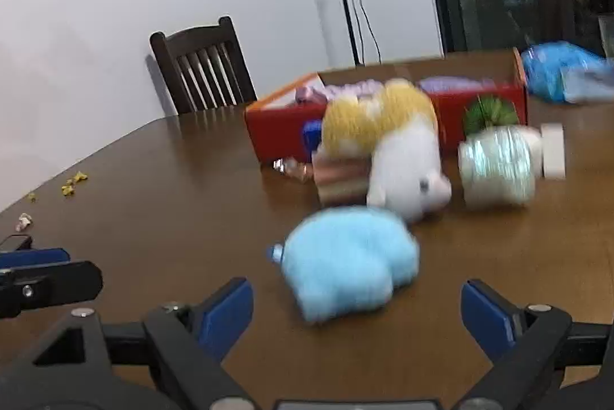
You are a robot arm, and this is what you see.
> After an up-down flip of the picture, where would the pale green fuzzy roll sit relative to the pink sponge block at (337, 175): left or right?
right
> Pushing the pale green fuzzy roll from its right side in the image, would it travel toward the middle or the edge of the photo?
the middle
